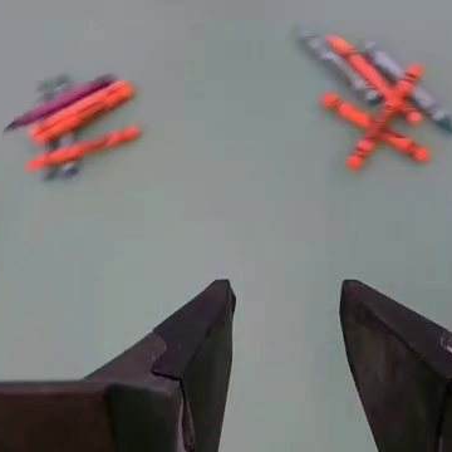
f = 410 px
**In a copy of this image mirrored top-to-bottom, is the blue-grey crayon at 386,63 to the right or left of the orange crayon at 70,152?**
Right.

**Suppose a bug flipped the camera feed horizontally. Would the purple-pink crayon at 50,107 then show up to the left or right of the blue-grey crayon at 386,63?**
Right.

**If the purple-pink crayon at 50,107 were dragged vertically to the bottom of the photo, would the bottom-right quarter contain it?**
No.

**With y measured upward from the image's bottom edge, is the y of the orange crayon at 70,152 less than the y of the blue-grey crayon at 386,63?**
Yes.

